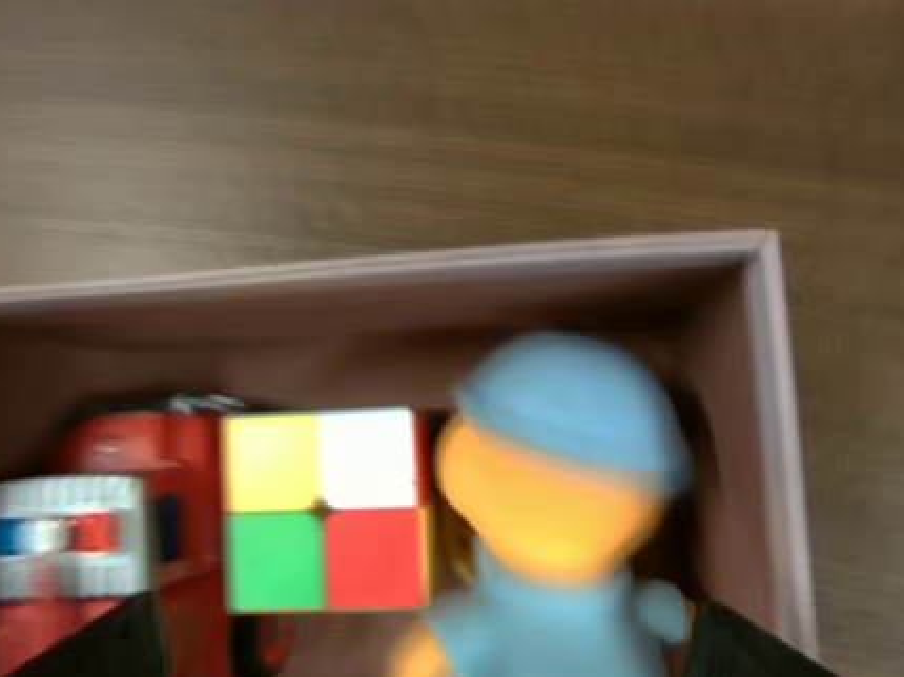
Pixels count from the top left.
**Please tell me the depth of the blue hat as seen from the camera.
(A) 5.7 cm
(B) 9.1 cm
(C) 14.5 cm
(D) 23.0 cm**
C

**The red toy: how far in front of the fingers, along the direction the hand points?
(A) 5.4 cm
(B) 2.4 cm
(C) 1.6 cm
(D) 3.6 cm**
A

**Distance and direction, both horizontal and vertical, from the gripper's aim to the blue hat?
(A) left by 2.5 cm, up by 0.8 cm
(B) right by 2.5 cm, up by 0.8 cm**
B

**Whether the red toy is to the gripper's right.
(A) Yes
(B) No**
B

